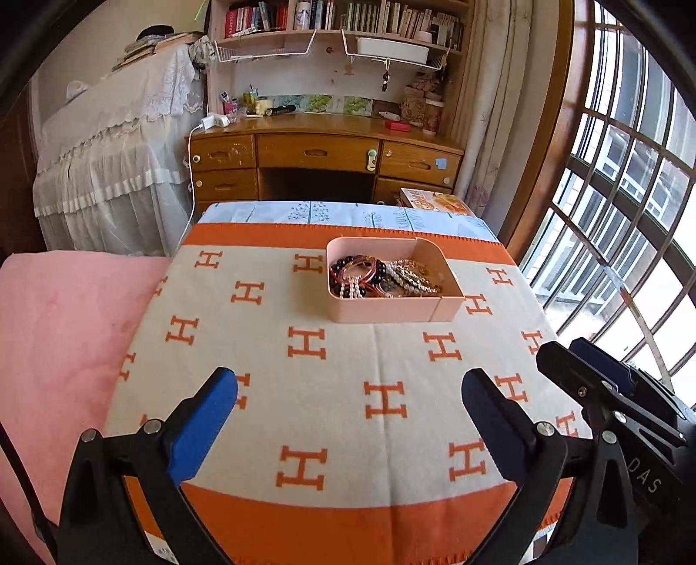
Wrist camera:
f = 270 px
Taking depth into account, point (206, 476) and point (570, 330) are 96.8 cm apart.
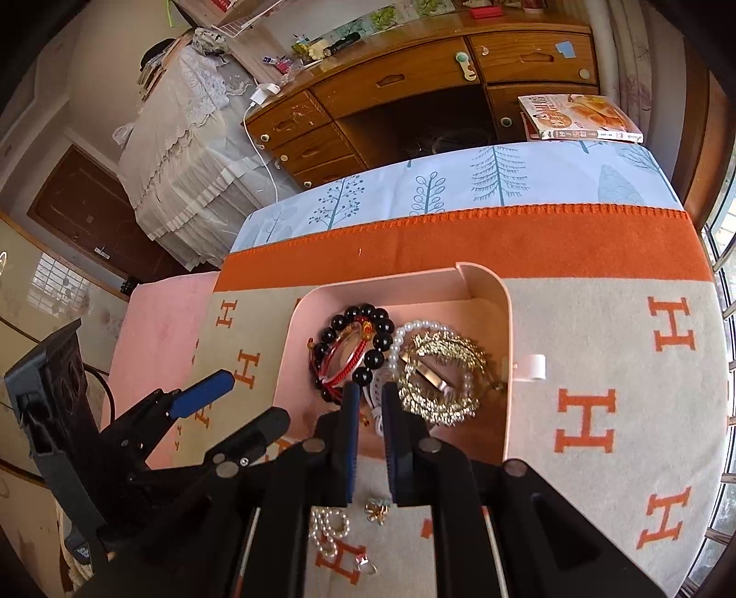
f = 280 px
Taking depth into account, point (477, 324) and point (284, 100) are 94.6 cm apart.
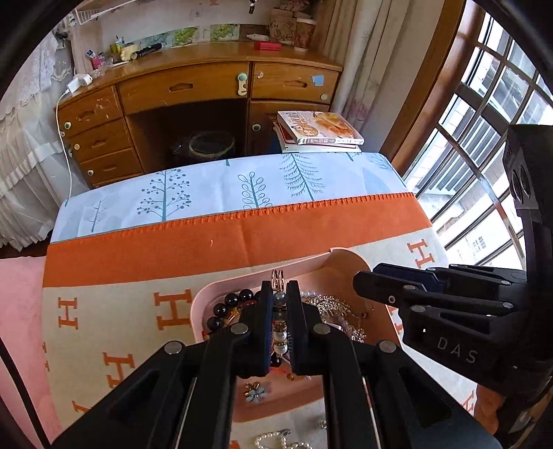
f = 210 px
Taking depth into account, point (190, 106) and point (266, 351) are 105.3 cm apart.
